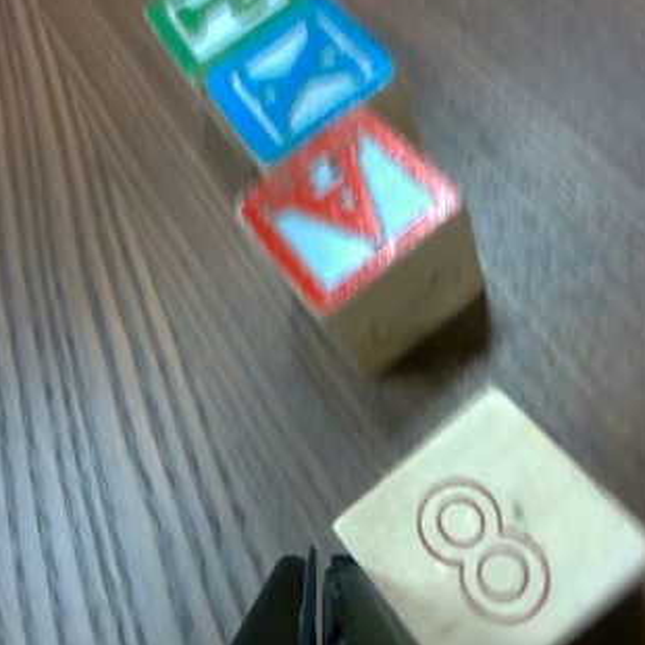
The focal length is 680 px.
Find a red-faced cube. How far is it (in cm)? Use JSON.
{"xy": [354, 215], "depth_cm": 11.0}
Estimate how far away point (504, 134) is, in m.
0.14
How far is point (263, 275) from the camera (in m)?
0.15
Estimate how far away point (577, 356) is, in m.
0.12
